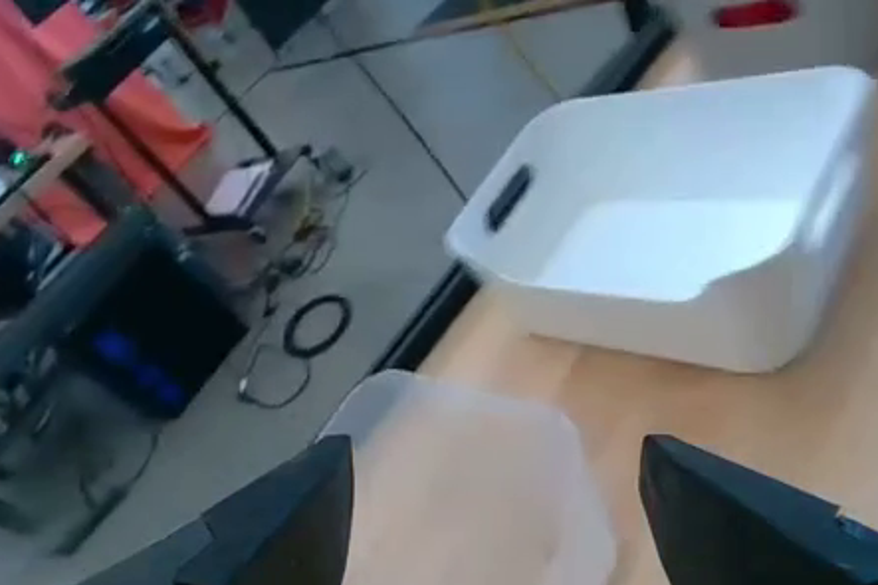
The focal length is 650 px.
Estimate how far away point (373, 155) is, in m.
2.939
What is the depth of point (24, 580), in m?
2.163
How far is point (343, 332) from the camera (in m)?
2.127
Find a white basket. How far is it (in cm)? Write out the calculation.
Location: (664, 254)
Edge pixels: (632, 350), (679, 88)
Apparent size = √((679 - 632)² + (350 - 88)²) = 266 px
Real size ≈ 15.3 cm
Depth = focal length · real size / apparent size = 650 · 15.3 / 266 = 37.4 cm
